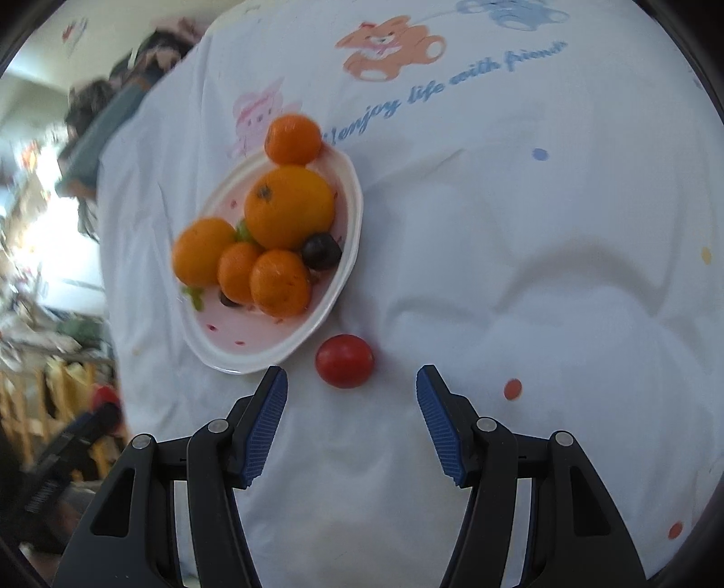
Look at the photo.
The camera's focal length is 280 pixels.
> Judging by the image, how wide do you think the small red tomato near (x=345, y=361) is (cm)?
3.4 cm.
